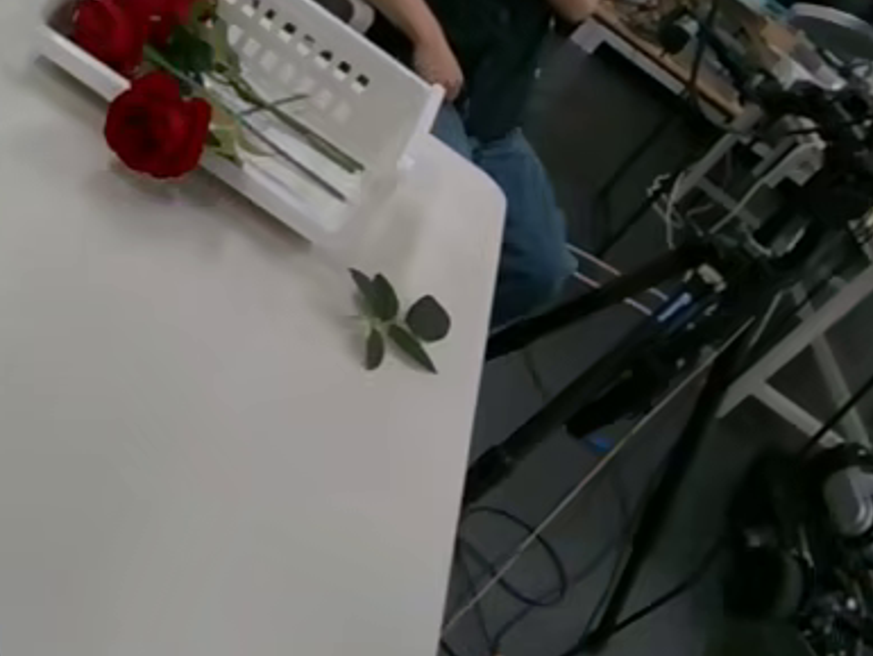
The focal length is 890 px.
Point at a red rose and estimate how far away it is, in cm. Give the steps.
Position in the image: (155, 123)
Endpoints: (116, 97), (201, 158)
Size in pixels = sqrt((201 - 116)^2 + (158 - 97)^2) = 105 px
Actual size: about 8.4 cm
Depth = focal length * actual size / size in pixels = 890 * 8.4 / 105 = 71.2 cm
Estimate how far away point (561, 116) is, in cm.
434.9
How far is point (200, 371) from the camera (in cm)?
63.8
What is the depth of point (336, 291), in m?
0.81
